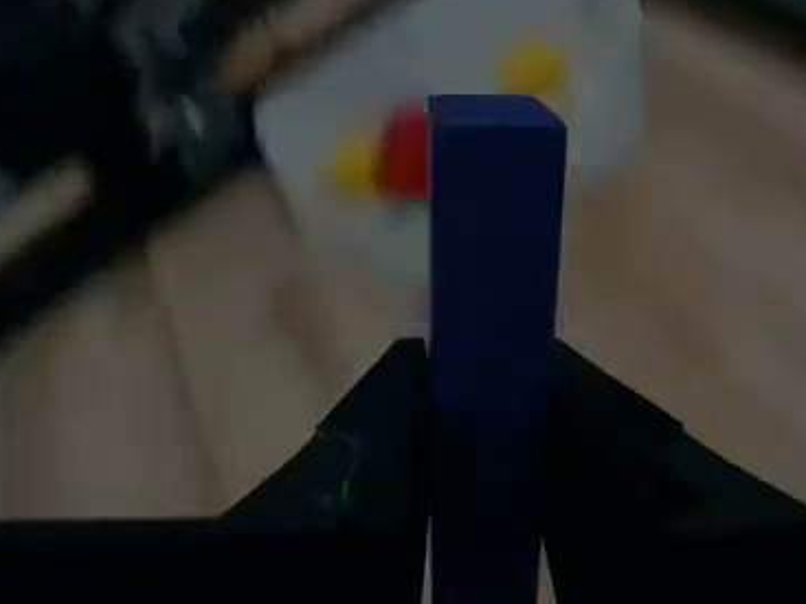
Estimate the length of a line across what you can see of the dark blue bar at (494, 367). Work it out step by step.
Real size ≈ 1.3 cm
Opposite edges: (433, 367), (547, 367)
Apparent size = 547 - 433 = 114 px
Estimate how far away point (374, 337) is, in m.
0.388
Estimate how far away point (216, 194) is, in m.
0.531
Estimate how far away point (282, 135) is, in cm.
40.8
